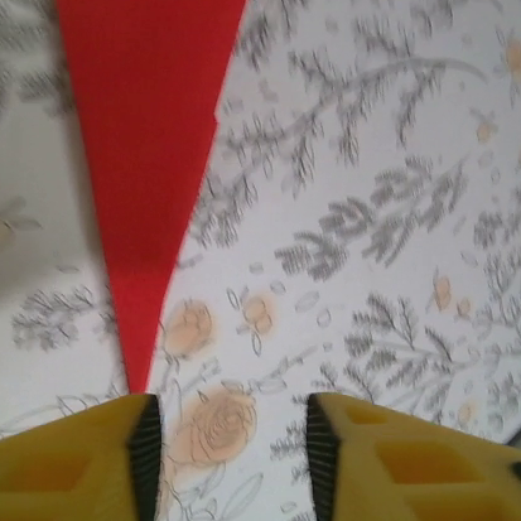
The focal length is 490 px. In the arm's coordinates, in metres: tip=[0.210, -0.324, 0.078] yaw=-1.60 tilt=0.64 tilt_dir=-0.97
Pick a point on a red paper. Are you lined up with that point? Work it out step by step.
Red paper: pixel (152, 0)
Going straight down, the gripper lands at: (124, 332)
Offset right in the image ≈ 0.011 m
Offset up in the image ≈ 0.097 m
Image right, in the arm's axes = (cos(yaw), sin(yaw)) = (cos(-1.60), sin(-1.60)) = (-0.029, -1.000)
Image up, in the arm's axes = (-sin(yaw), cos(yaw)) = (1.000, -0.029)
Move = offset right · image right + offset up · image up = 0.011 · (-0.029, -1.000) + 0.097 · (1.000, -0.029) = (0.097, -0.014) m
New position = tip + move = (0.210, -0.324) + (0.097, -0.014) = (0.307, -0.338) m
Length of the move = √(0.097² + (-0.014)²) = 0.098 m
Lined up (within 0.02 m)? 0.098 ≥ 0.02, so no
